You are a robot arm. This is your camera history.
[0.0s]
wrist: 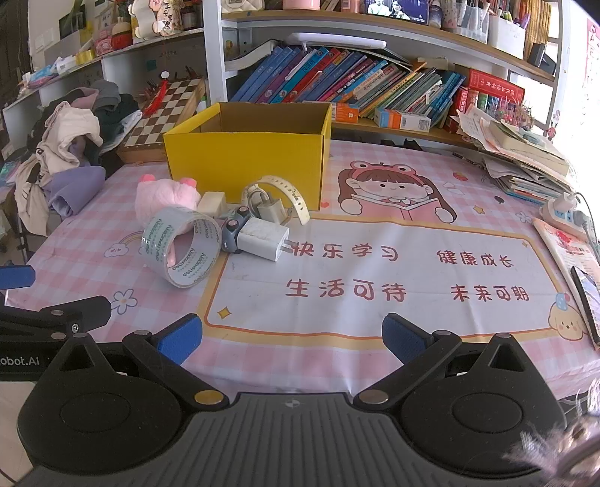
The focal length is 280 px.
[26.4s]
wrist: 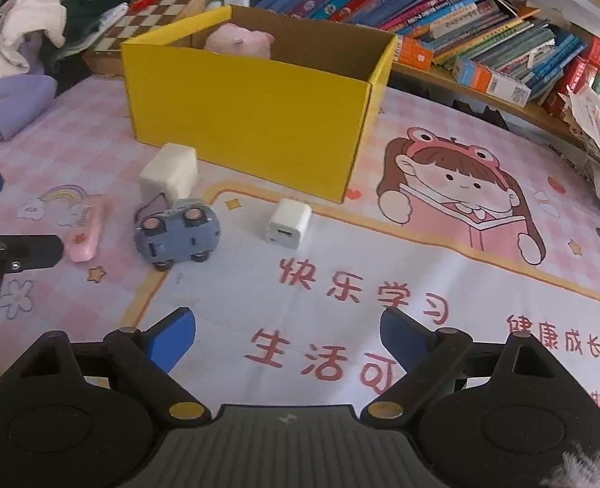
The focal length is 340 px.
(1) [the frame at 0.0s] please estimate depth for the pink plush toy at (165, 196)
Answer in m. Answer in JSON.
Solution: {"estimate_m": 0.295}
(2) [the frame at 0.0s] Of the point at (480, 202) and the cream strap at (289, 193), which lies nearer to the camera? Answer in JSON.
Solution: {"estimate": "cream strap at (289, 193)"}
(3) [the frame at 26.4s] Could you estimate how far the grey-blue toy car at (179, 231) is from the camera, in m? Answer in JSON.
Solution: {"estimate_m": 0.221}
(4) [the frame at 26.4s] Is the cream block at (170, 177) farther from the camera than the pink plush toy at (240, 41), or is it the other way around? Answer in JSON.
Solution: {"estimate": "pink plush toy"}
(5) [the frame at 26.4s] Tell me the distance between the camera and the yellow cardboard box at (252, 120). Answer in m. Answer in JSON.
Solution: {"estimate_m": 0.269}
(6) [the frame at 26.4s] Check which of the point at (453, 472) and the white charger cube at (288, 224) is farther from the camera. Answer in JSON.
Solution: {"estimate": "white charger cube at (288, 224)"}
